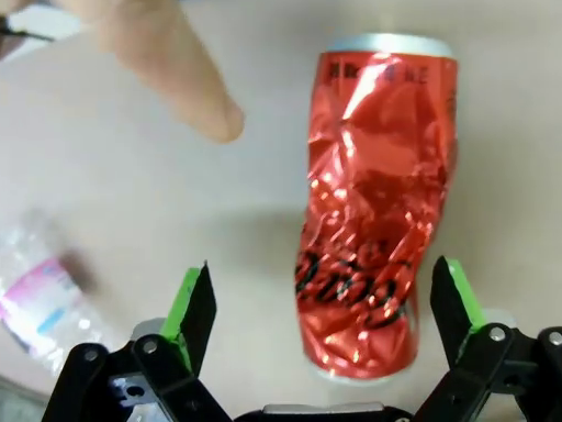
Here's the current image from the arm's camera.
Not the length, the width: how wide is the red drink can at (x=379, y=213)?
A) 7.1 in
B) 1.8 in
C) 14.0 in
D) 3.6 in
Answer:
B) 1.8 in
